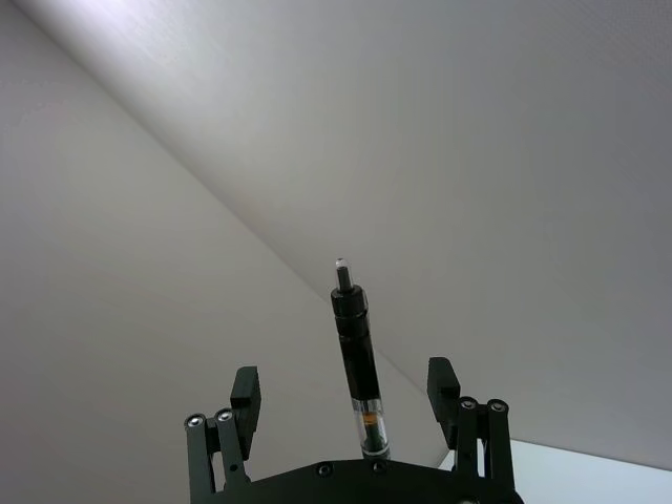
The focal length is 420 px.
am i right that point x=446, y=101 is further from camera than point x=113, y=213
Write 1 for yes and 0 for no. 0
am i right that point x=118, y=324 is further from camera than point x=259, y=95
Write 1 for yes and 0 for no. 1
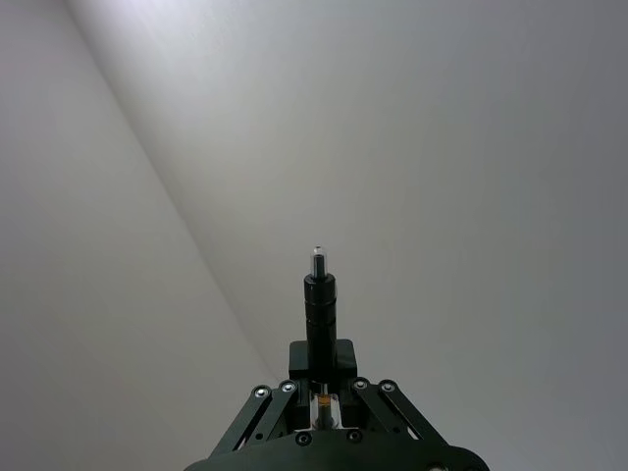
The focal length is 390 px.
am i right that point x=508, y=78 is further from camera than point x=386, y=43
Write 1 for yes and 0 for no. 0
am i right that point x=433, y=310 is further from camera than point x=170, y=186
Write 1 for yes and 0 for no. 0
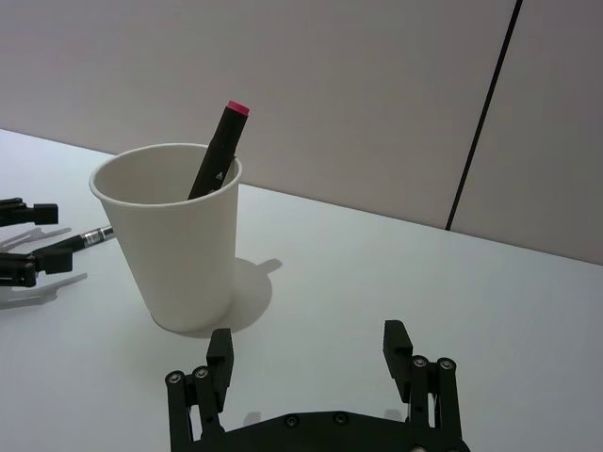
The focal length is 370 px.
am i right that point x=434, y=347 is further from camera than point x=320, y=127
Write 1 for yes and 0 for no. 0
am i right that point x=483, y=177 is further from camera than point x=55, y=81
Write 1 for yes and 0 for no. 0
